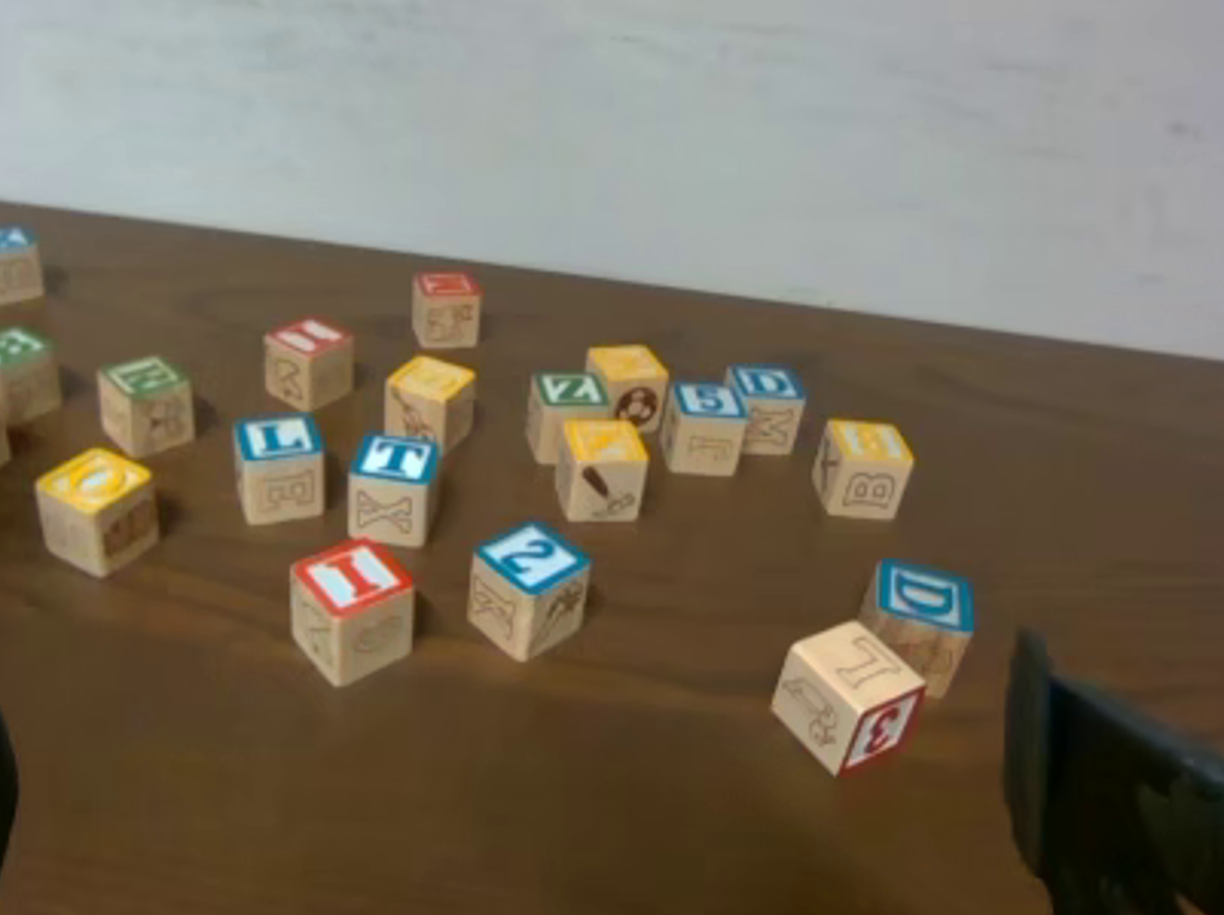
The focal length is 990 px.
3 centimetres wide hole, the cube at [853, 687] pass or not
No
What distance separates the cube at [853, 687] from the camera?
29.7 centimetres
